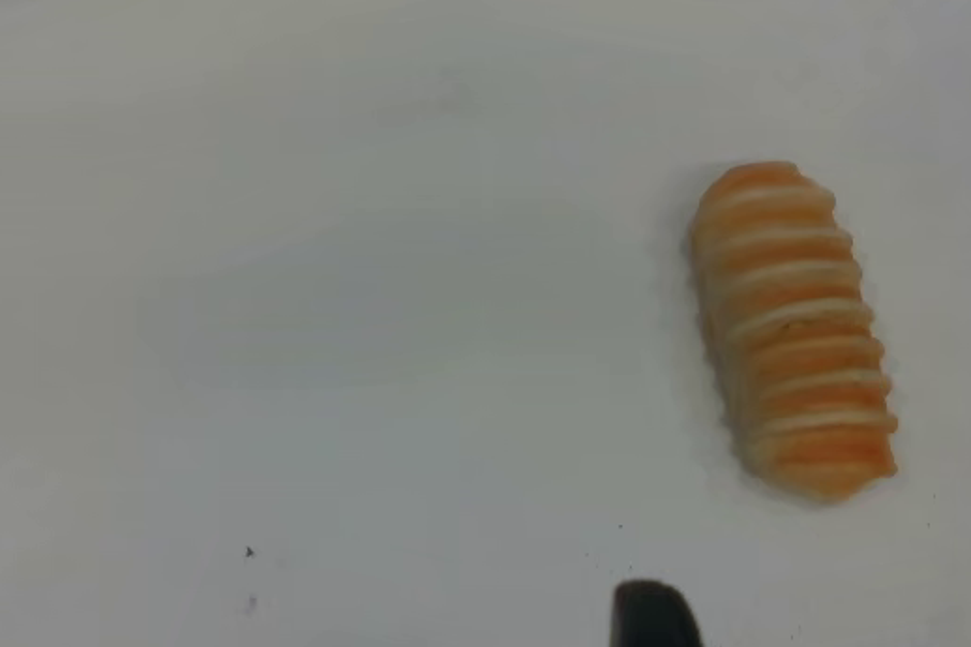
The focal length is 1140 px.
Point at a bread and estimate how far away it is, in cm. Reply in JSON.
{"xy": [791, 355], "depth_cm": 45.3}
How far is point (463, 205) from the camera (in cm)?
52.6
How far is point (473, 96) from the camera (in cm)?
54.6
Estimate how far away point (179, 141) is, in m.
0.541
